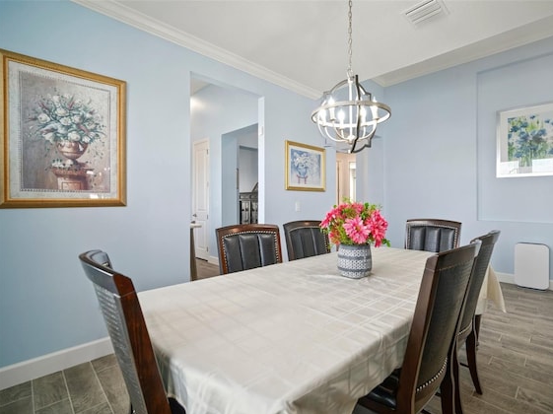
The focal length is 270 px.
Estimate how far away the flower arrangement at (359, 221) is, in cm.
150.2
